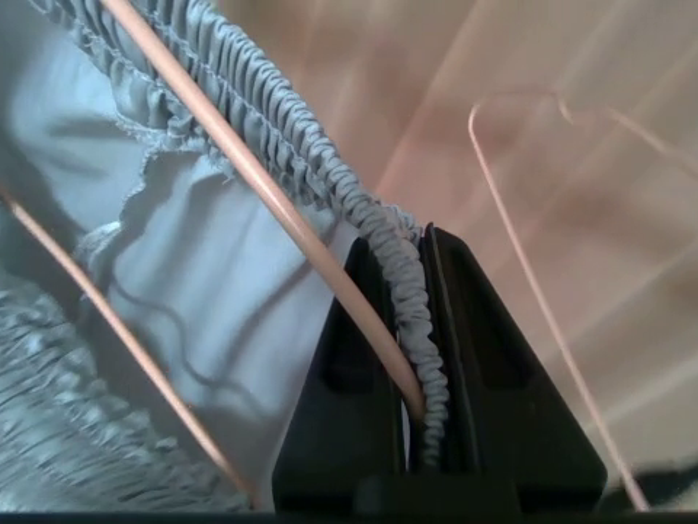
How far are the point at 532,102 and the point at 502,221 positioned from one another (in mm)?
173

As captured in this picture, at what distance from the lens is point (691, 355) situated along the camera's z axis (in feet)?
2.30

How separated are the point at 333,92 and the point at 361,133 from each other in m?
0.05

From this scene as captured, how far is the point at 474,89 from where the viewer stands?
1.553 ft

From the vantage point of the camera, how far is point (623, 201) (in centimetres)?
53.7

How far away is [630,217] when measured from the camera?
0.55 metres

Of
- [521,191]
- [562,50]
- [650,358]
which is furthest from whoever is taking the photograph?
[650,358]

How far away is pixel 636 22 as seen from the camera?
0.39 metres

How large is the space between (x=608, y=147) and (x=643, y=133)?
0.04 metres

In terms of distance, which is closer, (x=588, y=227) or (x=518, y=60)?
(x=518, y=60)

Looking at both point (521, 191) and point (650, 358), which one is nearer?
point (521, 191)

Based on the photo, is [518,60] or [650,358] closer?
[518,60]

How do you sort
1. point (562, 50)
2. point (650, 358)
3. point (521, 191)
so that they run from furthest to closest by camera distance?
point (650, 358), point (521, 191), point (562, 50)

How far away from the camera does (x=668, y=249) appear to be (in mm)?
569

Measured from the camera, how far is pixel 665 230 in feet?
1.81

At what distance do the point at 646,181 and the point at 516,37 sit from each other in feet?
0.75

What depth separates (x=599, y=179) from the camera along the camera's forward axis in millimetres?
525

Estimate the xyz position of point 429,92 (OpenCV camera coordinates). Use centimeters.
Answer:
(8.3, -17.4, 48.5)

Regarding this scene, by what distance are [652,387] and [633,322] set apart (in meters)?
0.18

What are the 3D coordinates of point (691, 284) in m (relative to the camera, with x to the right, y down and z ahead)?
(0.451, 0.030, 0.601)

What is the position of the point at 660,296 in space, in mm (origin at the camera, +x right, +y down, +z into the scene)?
(428, 47, 628)

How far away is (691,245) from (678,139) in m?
0.16

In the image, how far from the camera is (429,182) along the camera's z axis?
57.9cm
